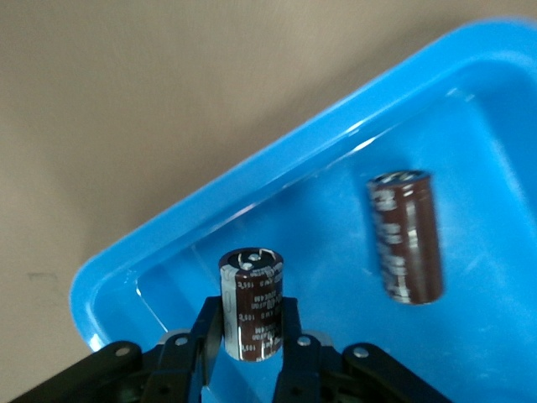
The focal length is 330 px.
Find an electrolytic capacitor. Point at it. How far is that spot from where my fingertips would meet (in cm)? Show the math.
Where the fingertips would meet: at (250, 328), depth ~ 16.4 cm
Electrolytic capacitor: at (250, 305), depth ~ 13.6 cm
Forward = object depth - fingertip depth = 13.6 - 16.4 = -2.8 cm
Right of the fingertips ~ 0.2 cm
Down from the fingertips ~ -2.1 cm
Total distance = sqrt(forward**2 + right**2 + down**2) = sqrt((-2.8)**2 + 0.2**2 + (-2.1)**2) = 3.5 cm
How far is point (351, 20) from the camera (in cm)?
15.4
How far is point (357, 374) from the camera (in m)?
0.103
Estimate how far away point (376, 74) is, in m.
0.158
